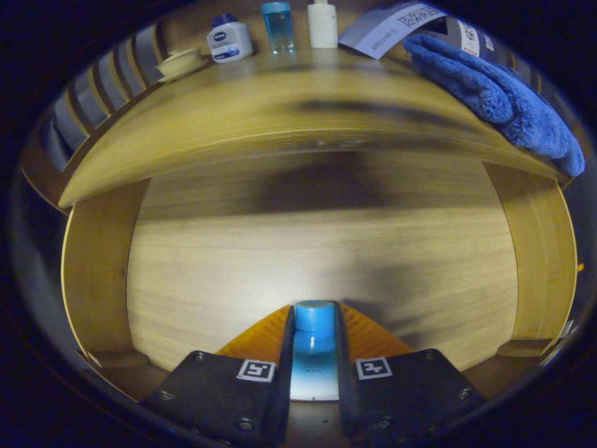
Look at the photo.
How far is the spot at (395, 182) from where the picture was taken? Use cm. Roughly 19.3 centimeters from the viewpoint.
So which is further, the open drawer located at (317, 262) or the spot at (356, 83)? The open drawer located at (317, 262), I'd say.
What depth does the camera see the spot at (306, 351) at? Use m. Estimated at 0.105 meters.
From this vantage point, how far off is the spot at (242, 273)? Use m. Somewhere near 0.179 meters.
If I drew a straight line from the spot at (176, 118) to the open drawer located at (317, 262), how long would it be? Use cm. 17.8 centimeters
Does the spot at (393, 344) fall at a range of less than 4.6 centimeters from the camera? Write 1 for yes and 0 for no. 0
